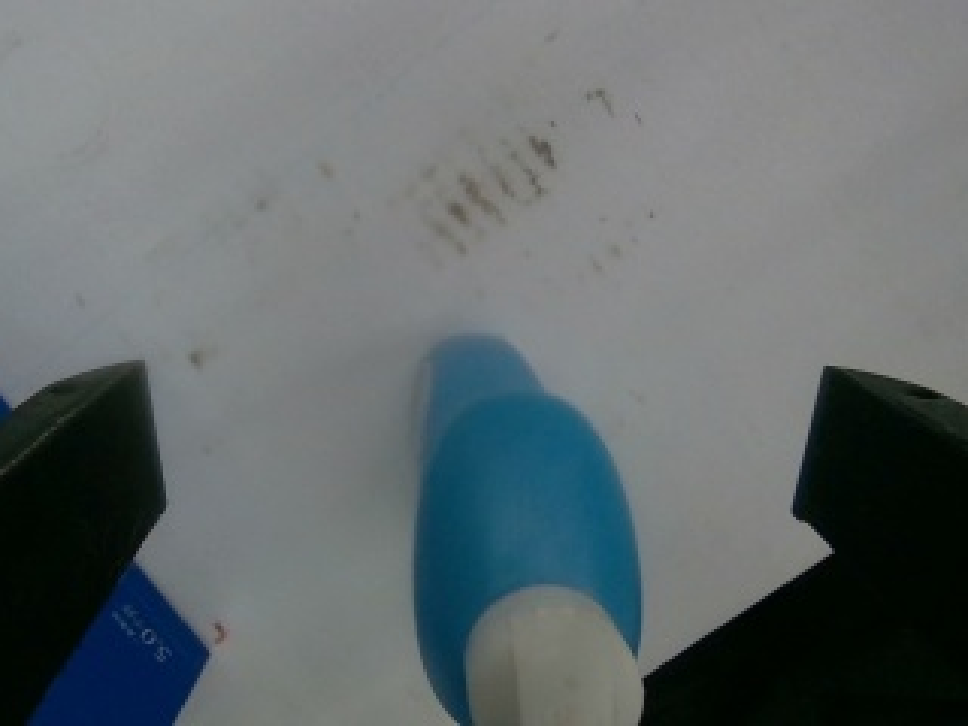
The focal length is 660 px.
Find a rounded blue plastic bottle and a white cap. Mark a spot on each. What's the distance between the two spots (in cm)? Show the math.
Rounded blue plastic bottle: at (530, 597), depth ≈ 12.7 cm
White cap: at (552, 667), depth ≈ 11.7 cm
Difference in the image plane ≈ 0.9 cm
Depth difference = 12.7 − 11.7 = 1.0 cm
Distance = √(difference in the image plane² + depth difference²) = √(0.9² + 1.0²) = 1.3 cm
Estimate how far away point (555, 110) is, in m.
0.28
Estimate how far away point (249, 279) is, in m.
0.29
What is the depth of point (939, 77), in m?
0.28
